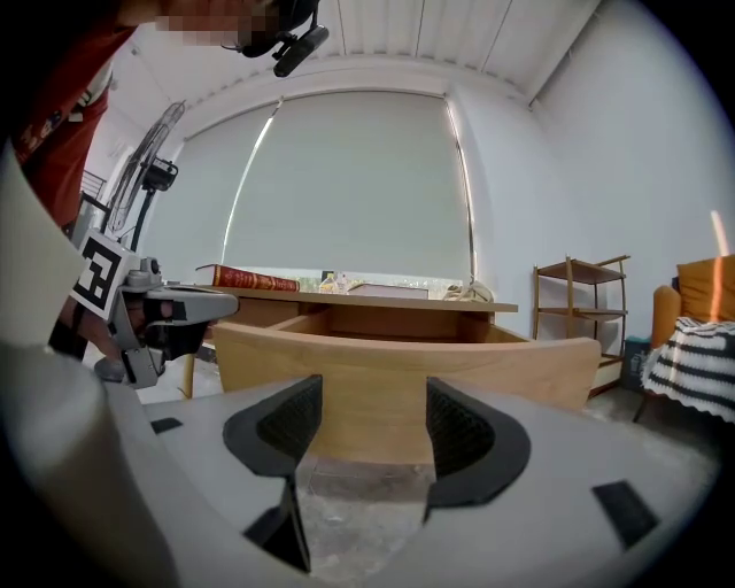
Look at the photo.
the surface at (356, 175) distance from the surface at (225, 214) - 41.9 inches
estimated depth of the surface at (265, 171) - 42.6 inches
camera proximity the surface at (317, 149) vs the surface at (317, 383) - The surface at (317, 383)
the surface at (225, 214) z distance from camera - 41.9 inches
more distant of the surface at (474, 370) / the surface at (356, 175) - The surface at (356, 175)
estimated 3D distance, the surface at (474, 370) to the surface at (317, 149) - 62.8 inches
